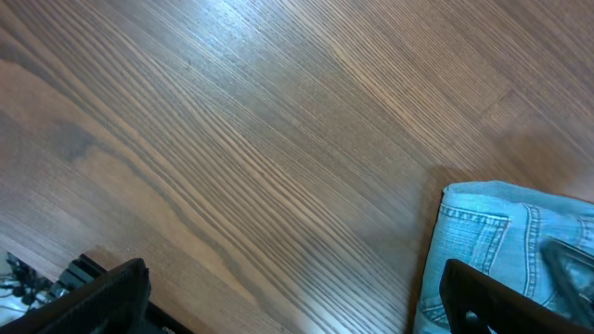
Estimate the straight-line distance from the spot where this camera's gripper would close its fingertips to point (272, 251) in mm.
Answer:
264

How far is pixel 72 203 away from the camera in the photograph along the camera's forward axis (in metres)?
0.34

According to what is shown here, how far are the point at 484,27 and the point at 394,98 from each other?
0.11m

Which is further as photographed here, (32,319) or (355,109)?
(355,109)

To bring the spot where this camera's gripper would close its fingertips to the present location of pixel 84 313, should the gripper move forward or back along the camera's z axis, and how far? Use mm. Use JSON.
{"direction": "back", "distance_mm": 28}

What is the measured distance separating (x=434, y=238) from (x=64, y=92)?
0.42 m

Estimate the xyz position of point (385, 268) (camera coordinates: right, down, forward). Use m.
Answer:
(0.103, 0.118, 0.352)

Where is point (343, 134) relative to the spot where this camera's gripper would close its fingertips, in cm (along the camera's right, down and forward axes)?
(5.0, -6.9, 22.3)

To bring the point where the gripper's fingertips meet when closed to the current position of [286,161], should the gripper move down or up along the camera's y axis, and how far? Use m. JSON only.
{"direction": "up", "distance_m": 0.040}

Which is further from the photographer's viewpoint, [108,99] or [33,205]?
[33,205]

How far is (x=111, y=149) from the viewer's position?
1.073ft

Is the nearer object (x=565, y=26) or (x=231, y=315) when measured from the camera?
(x=565, y=26)

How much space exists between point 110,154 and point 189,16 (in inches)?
6.71

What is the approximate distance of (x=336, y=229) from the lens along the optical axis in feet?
1.12

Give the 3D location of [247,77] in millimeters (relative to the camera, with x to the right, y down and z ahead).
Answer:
(-51, -92, 308)

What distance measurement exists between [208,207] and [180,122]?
0.10 meters

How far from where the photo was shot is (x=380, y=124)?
316 mm

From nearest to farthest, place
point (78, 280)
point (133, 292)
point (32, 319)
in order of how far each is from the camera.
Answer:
point (32, 319) → point (133, 292) → point (78, 280)

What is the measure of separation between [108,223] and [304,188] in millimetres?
231

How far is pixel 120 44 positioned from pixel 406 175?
0.33m

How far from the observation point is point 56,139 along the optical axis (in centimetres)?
32.6

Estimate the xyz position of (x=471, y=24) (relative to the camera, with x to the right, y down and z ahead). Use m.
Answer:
(0.172, -0.141, 0.294)

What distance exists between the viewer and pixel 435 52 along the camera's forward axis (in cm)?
30.0

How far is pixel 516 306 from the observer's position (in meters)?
0.07

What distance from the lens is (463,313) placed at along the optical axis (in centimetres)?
8.4

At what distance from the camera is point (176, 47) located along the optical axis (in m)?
0.30

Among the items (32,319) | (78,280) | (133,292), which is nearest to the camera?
(32,319)
